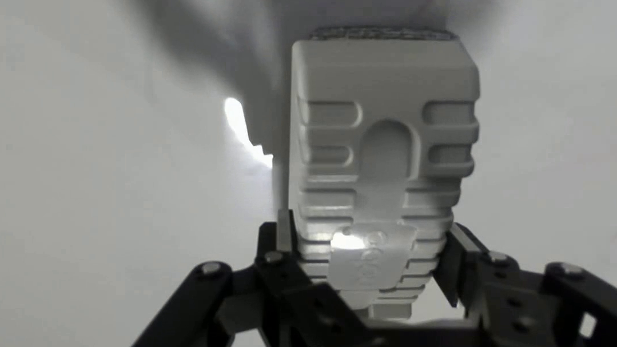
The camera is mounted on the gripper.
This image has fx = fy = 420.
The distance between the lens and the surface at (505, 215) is 231 millimeters.
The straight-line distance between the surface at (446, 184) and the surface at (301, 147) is 51 millimeters.
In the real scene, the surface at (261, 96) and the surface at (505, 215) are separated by 148 millimeters, point to point.
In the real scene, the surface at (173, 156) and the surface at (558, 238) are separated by 219 millimeters, point to point.
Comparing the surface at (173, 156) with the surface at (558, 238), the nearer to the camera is the surface at (173, 156).
